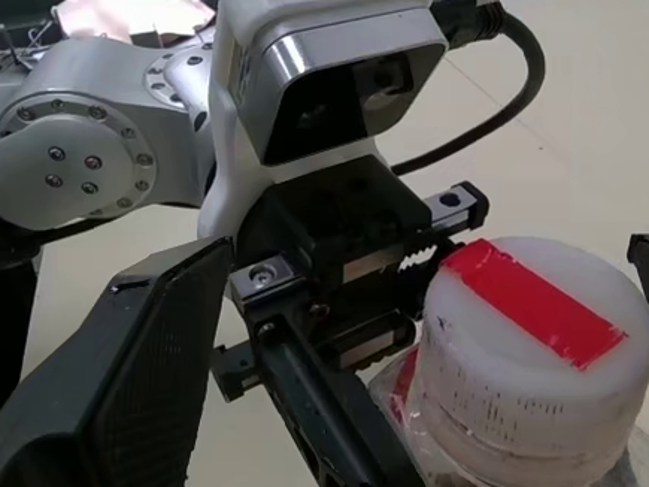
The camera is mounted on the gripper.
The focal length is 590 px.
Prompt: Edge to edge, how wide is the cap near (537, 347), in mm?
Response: 35

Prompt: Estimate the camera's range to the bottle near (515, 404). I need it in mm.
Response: 86

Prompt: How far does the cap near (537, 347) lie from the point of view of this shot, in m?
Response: 0.090

